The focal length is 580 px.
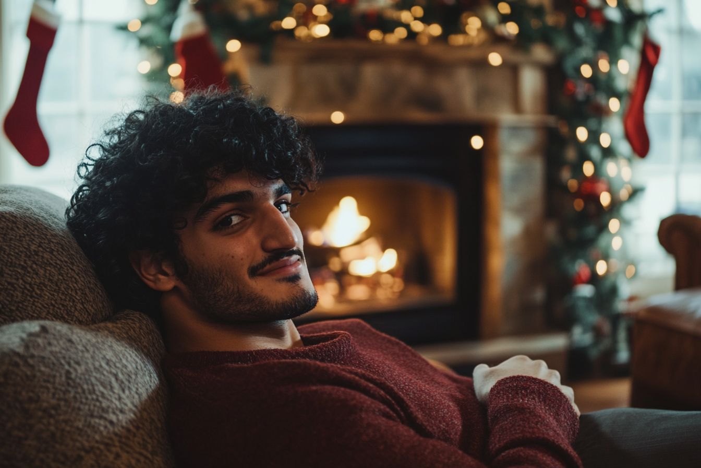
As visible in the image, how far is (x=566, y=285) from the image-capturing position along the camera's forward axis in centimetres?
320

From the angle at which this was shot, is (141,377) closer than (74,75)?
Yes

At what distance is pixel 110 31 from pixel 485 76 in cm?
186

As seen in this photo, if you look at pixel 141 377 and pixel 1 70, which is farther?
pixel 1 70

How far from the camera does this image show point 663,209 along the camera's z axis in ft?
12.1

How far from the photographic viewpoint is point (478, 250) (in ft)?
9.91

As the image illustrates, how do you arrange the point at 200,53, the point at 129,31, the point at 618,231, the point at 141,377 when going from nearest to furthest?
the point at 141,377
the point at 200,53
the point at 129,31
the point at 618,231

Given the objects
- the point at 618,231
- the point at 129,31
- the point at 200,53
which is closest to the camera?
the point at 200,53

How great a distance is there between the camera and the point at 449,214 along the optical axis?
3000mm

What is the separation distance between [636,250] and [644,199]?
0.33m

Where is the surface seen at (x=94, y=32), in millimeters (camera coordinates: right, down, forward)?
(-1243, -979, 2805)

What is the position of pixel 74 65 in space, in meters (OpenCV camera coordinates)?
(-1.34, -0.82, 2.80)

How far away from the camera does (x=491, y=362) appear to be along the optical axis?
2900 millimetres

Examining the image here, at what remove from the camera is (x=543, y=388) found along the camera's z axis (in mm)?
1036

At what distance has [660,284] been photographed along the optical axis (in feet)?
11.9

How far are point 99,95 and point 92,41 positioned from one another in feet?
0.86

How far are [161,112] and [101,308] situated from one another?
38 cm

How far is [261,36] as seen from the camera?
249 cm

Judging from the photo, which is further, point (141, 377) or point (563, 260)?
point (563, 260)

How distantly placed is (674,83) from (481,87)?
65.5 inches

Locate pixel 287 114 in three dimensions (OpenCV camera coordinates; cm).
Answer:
(-15, -28, 134)

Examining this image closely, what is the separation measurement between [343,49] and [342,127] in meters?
0.35

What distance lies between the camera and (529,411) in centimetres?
95
